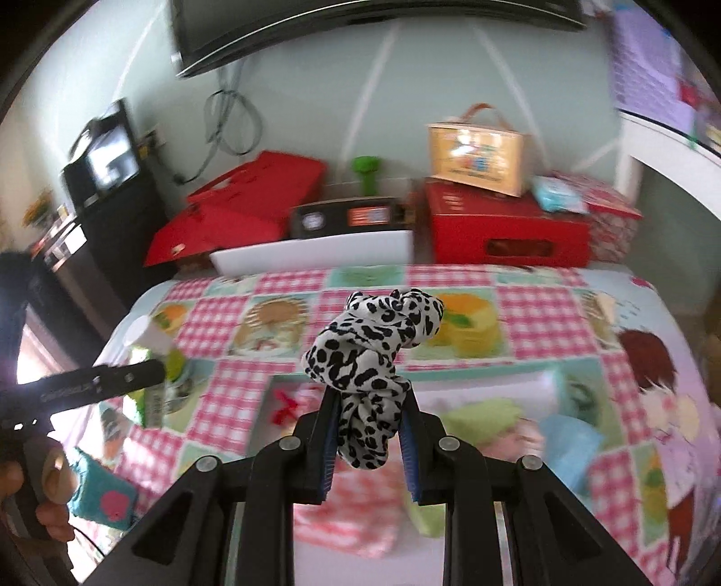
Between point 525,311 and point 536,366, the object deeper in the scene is point 525,311.
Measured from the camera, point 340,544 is 16.2 centimeters away.
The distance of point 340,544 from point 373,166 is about 68.5 centimeters.
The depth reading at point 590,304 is 29.9 centimeters.
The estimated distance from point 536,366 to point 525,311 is 10.6 centimeters.
